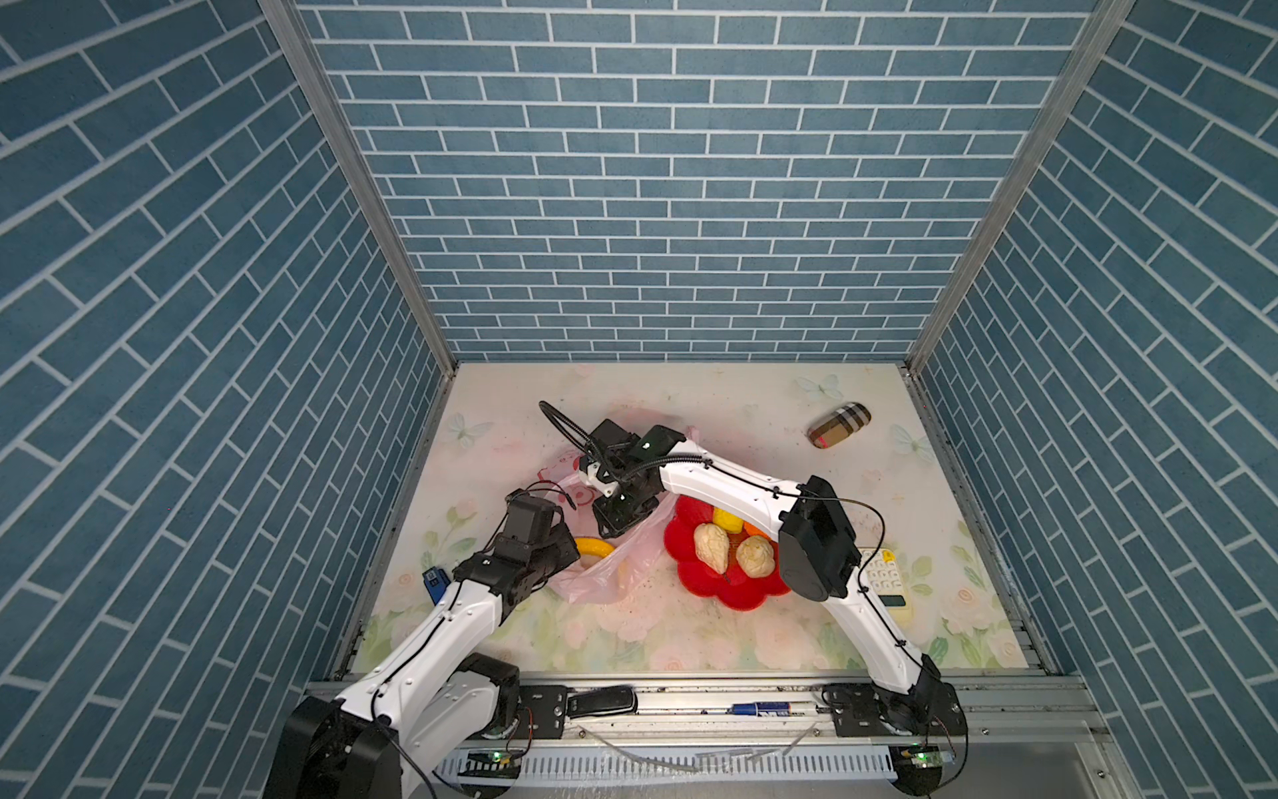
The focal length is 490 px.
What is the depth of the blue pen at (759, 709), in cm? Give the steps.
True span ≈ 9.8 cm
Opposite edges: (727, 709), (791, 709)
Span in the image = 791 - 727 = 64 px
Depth = focal length × true span / span in the image = 490 × 9.8 / 64 = 75.0 cm
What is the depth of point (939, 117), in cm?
83.5
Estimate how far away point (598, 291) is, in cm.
111.2
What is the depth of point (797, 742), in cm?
72.9
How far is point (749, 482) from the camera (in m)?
0.598
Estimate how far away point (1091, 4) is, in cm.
72.6
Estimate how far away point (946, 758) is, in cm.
70.4
